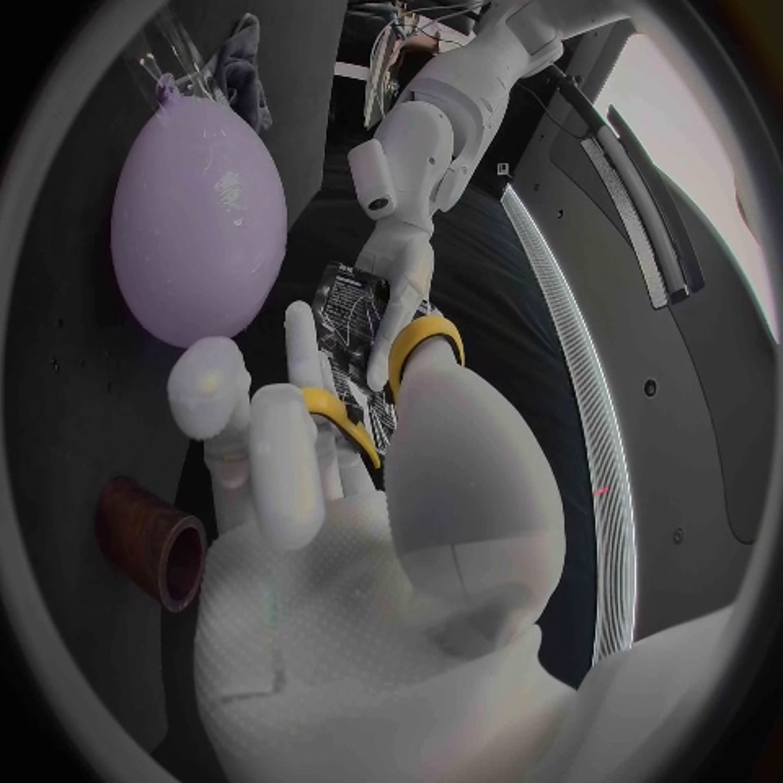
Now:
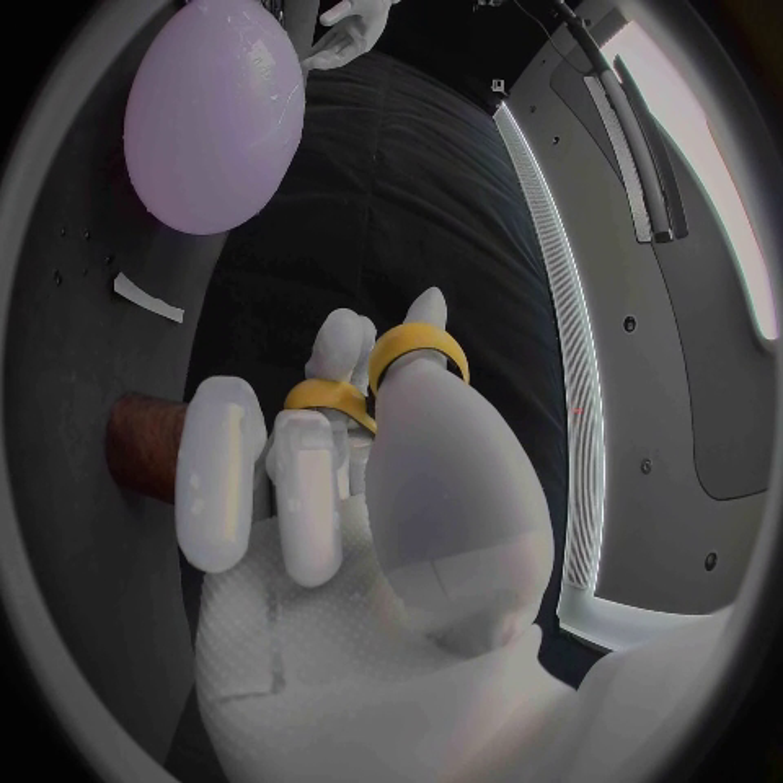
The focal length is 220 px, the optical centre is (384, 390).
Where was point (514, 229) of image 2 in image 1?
[527, 309]
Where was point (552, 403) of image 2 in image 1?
[576, 487]
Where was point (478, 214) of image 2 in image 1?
[490, 300]
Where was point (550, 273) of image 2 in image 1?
[565, 349]
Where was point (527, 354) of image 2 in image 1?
[547, 440]
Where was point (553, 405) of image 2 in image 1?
[578, 489]
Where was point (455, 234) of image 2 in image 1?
[468, 323]
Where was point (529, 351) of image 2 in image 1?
[548, 436]
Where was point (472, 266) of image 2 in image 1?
[485, 355]
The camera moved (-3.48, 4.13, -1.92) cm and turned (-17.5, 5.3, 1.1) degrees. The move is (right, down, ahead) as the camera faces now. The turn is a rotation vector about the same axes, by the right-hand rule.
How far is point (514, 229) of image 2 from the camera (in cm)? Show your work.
Match in image 1: (527, 309)
Lens distortion: too large to triangulate
Estimated depth: about 114.7 cm
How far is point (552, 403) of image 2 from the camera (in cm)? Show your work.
Match in image 1: (576, 487)
Lens distortion: too large to triangulate
Estimated depth: about 106.0 cm
